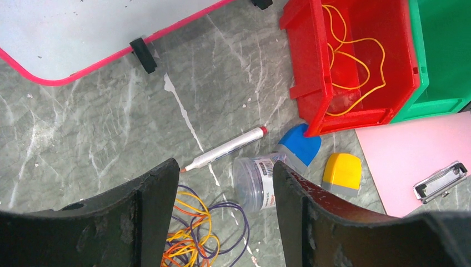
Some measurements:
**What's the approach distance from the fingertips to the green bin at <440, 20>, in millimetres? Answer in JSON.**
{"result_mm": 255}

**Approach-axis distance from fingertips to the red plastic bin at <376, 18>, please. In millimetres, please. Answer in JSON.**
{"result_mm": 216}

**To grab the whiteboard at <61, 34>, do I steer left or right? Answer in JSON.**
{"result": "left"}

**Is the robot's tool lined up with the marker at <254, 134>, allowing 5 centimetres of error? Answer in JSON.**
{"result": false}

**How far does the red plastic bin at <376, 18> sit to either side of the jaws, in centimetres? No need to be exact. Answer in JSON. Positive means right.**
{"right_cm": 18}

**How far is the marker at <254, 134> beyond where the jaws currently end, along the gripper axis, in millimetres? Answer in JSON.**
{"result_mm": 100}

